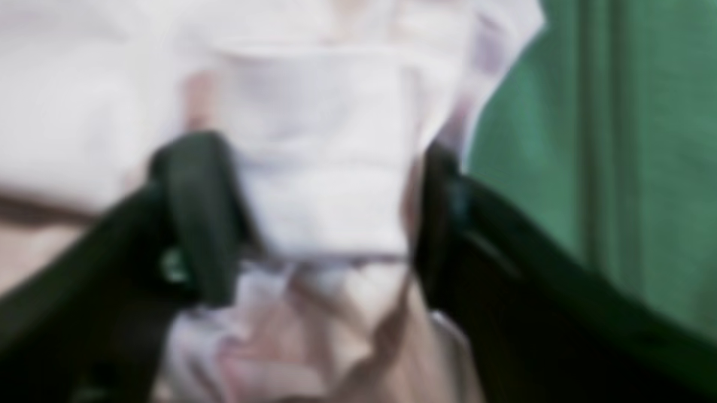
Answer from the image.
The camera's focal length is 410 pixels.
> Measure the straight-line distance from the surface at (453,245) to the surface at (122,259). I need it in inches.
About 2.5in
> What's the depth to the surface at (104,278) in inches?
About 2.6in
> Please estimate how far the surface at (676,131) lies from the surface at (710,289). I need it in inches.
About 1.5in
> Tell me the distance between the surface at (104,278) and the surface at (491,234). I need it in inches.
About 2.7in
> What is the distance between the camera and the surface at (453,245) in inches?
About 3.3in
